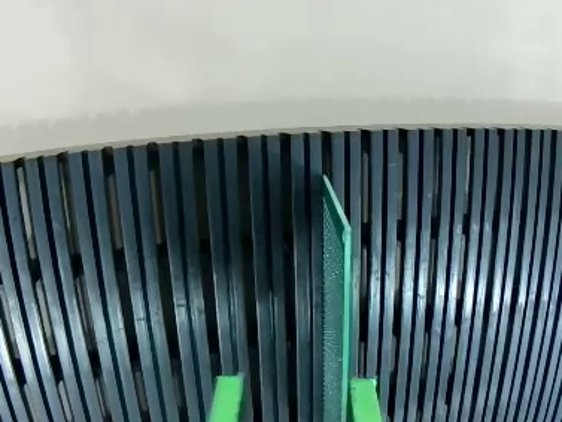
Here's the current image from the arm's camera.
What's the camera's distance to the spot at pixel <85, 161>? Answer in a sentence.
The spot at pixel <85, 161> is at a depth of 7.2 in.
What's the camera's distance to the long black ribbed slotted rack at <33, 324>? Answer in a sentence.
The long black ribbed slotted rack at <33, 324> is at a depth of 7.3 in.
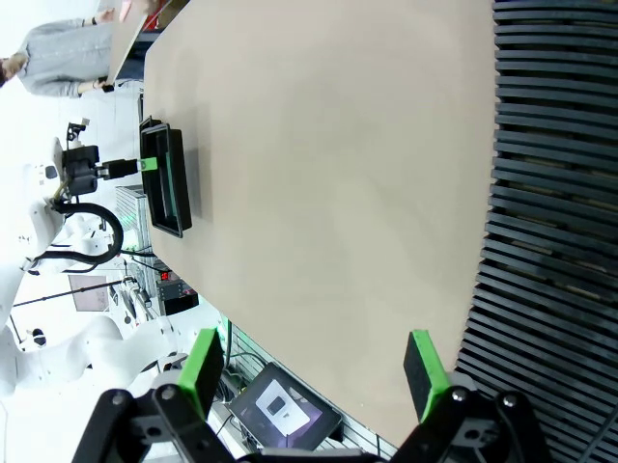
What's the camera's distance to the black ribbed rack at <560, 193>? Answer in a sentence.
The black ribbed rack at <560, 193> is at a depth of 5.9 in.
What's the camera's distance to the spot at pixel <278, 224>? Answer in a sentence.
The spot at pixel <278, 224> is at a depth of 15.8 in.
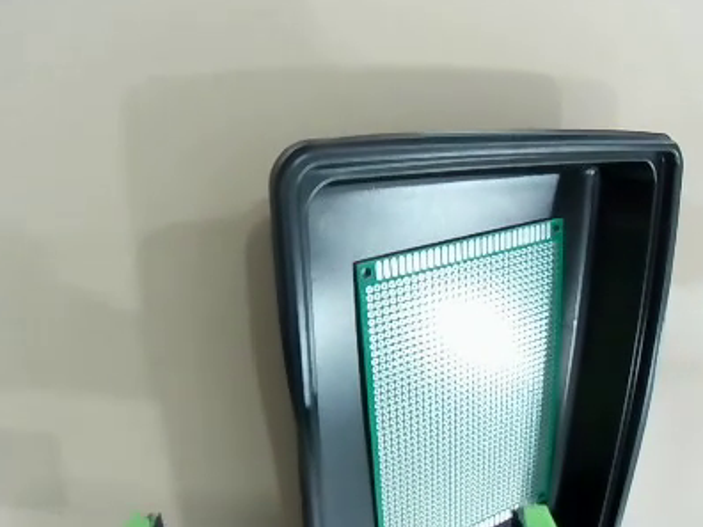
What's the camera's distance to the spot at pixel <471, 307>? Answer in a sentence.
The spot at pixel <471, 307> is at a depth of 8.0 in.
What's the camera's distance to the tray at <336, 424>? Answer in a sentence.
The tray at <336, 424> is at a depth of 7.4 in.
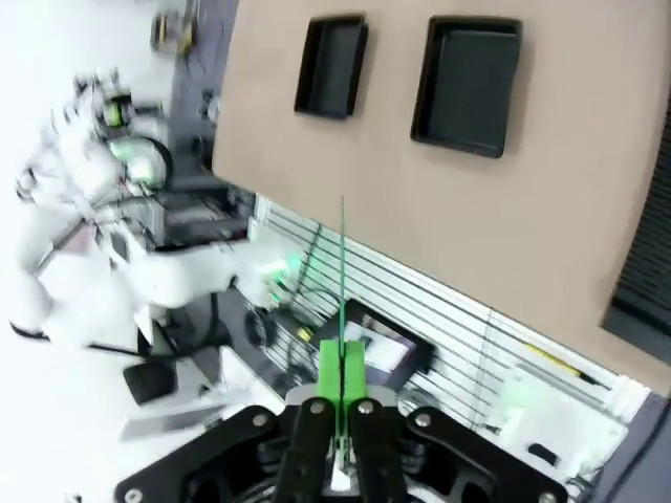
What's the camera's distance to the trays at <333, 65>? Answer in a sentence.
The trays at <333, 65> is at a depth of 24.3 in.
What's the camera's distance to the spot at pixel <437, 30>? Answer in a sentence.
The spot at pixel <437, 30> is at a depth of 17.6 in.
